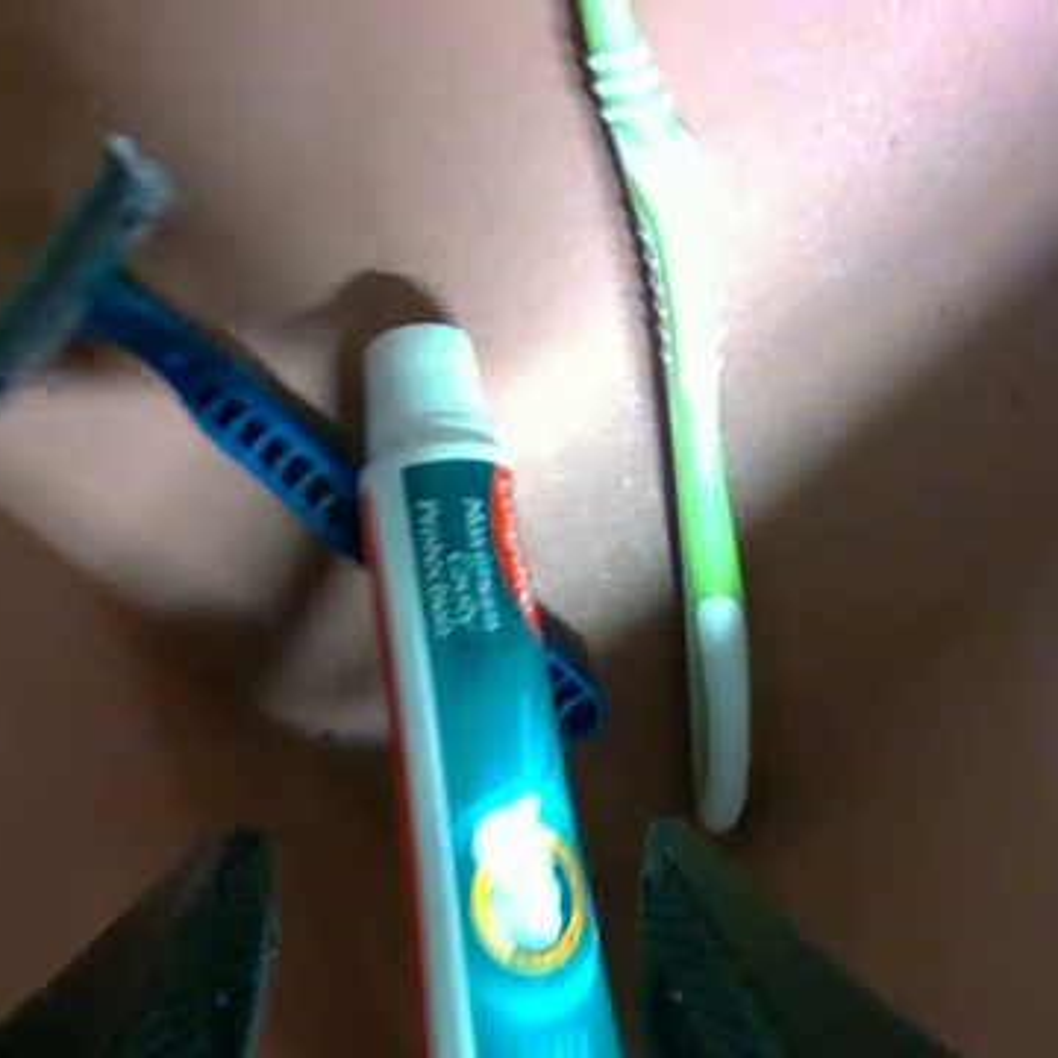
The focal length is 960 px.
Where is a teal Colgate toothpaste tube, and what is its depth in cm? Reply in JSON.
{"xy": [512, 971], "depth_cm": 10.6}
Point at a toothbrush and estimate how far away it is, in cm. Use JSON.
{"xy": [653, 148], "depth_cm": 13.3}
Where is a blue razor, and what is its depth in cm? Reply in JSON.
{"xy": [74, 298], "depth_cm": 13.3}
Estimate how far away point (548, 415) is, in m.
0.150
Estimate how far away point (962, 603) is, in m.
0.161
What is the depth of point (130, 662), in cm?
15.4
